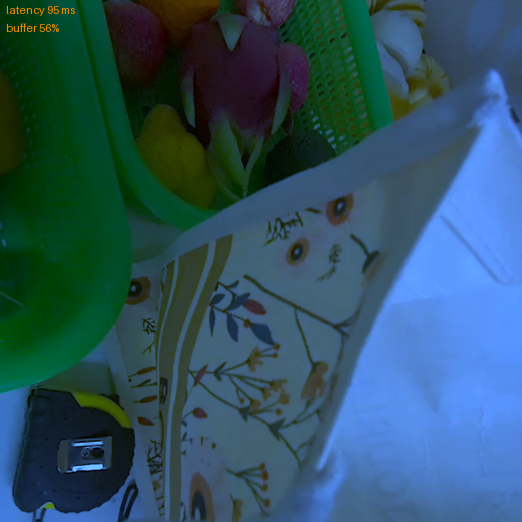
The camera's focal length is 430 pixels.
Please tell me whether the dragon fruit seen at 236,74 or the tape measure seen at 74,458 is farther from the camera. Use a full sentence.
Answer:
Of the dragon fruit seen at 236,74 and the tape measure seen at 74,458, the one farther from the camera is the dragon fruit.
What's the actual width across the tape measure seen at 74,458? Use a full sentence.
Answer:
To fit around the tape measure seen at 74,458, the fingers should spread 67 millimetres.
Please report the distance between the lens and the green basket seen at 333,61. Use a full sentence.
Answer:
In camera coordinates, the green basket seen at 333,61 has a depth of 410 millimetres.
